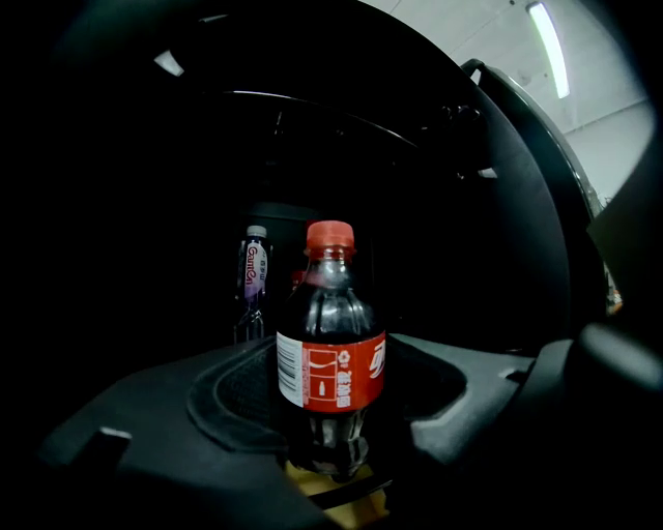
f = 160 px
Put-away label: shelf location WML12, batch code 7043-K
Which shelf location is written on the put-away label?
The shelf location is WML12.

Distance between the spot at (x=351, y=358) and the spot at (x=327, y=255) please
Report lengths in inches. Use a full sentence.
Measured point to point, the spot at (x=351, y=358) and the spot at (x=327, y=255) are 2.1 inches apart.

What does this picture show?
It shows a bottle of dark drink close to the camera among black gripper parts, with another bottle standing in the dark behind it.

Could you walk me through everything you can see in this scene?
A bottle of dark liquid with a red cap and red label stands in the foreground, held near dark gripper parts. Behind it, in a very dark space, is another bottle with a pale cap and a purplish label, and something red is partly hidden beside it. A bright strip light on a pale ceiling shows at the upper right.

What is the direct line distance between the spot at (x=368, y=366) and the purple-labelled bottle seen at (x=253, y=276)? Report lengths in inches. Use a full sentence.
The distance of the spot at (x=368, y=366) from the purple-labelled bottle seen at (x=253, y=276) is about 7.8 inches.

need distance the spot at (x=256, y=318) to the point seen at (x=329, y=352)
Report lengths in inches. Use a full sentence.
In the real scene, the spot at (x=256, y=318) and the point seen at (x=329, y=352) are separated by 7.4 inches, point to point.

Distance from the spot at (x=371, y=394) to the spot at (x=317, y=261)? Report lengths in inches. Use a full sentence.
The straight-line distance between the spot at (x=317, y=261) and the spot at (x=371, y=394) is 3.0 inches.

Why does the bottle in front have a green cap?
The cap on the front bottle is actually red.

